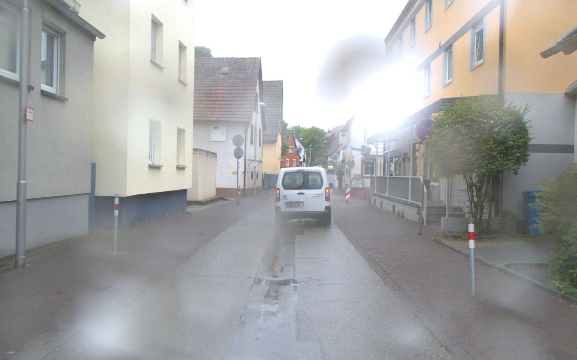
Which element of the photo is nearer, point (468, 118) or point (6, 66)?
point (6, 66)

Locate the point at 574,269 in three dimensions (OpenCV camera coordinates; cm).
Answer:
(357, 107, 668)

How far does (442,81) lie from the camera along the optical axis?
20.3 m

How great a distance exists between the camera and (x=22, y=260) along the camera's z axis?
834cm

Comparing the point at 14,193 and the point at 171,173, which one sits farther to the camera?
the point at 171,173

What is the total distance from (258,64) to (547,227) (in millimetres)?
35359

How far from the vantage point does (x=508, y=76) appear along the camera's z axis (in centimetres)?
1354

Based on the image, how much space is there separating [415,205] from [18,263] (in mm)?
12482

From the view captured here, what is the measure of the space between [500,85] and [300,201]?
6.42 metres

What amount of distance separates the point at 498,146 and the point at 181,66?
11.6 meters

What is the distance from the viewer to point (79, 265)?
879cm

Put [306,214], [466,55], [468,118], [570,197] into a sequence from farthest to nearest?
[466,55]
[306,214]
[468,118]
[570,197]

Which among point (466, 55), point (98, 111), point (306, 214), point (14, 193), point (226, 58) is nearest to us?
point (14, 193)

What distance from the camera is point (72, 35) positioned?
11.3 meters

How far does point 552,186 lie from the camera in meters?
7.02

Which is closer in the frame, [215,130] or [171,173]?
[171,173]

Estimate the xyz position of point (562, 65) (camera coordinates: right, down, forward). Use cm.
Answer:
(706, -281, 1371)

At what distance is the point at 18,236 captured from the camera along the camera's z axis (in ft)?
27.0

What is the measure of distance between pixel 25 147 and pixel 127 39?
5.84 meters

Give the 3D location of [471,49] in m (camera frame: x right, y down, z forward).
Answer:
(5.78, -3.94, 16.92)

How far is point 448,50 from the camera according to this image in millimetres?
19957

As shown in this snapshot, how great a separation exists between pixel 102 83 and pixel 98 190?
98.6 inches

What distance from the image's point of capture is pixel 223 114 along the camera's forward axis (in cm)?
3822
